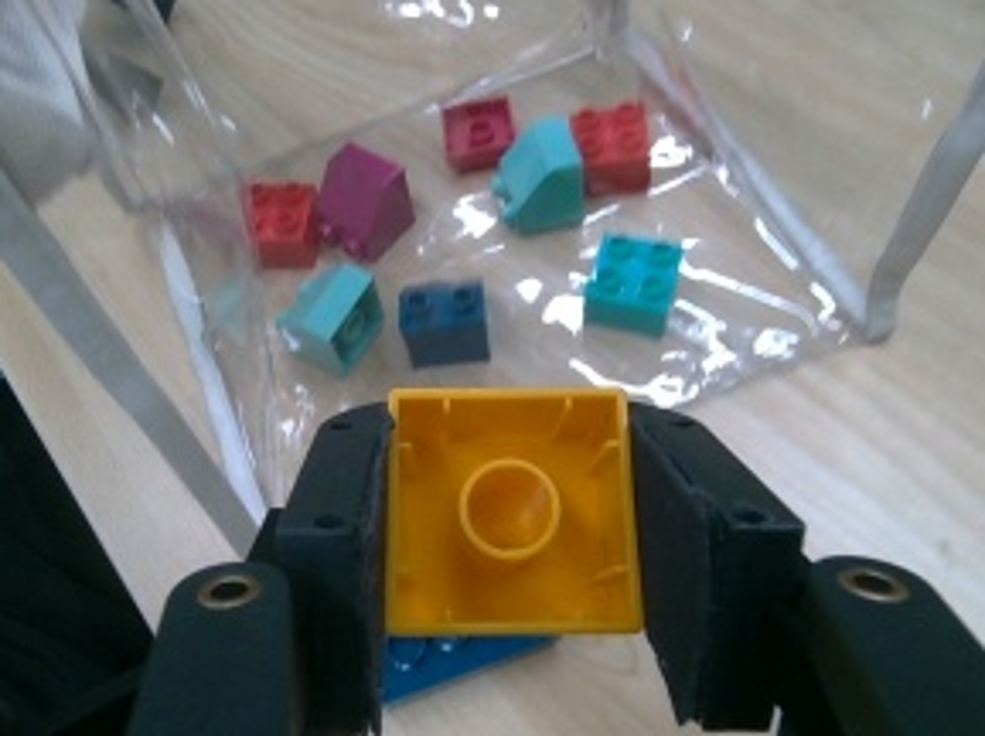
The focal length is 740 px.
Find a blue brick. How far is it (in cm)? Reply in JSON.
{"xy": [441, 308], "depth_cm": 27.3}
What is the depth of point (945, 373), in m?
0.264
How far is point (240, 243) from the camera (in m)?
0.336
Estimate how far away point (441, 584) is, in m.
0.097
